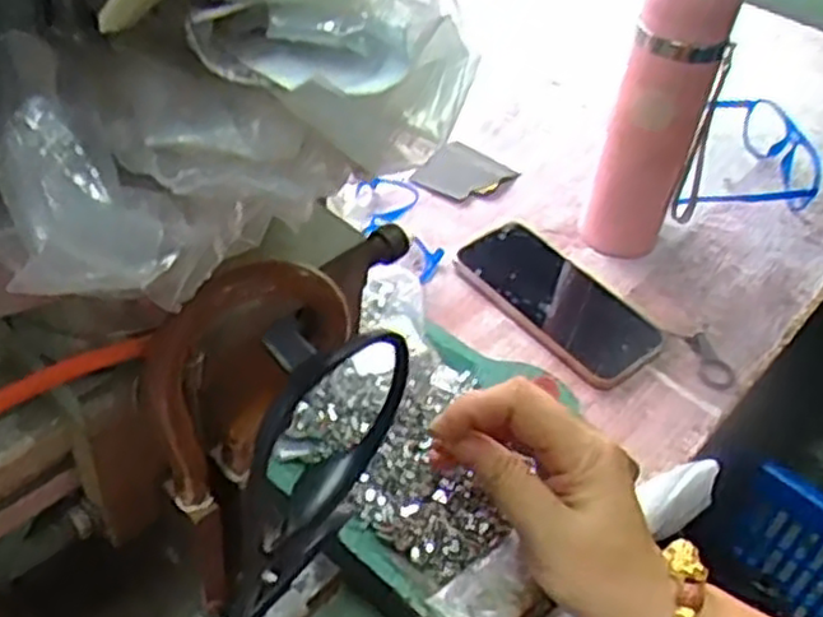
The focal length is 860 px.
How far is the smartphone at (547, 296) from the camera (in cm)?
65.3
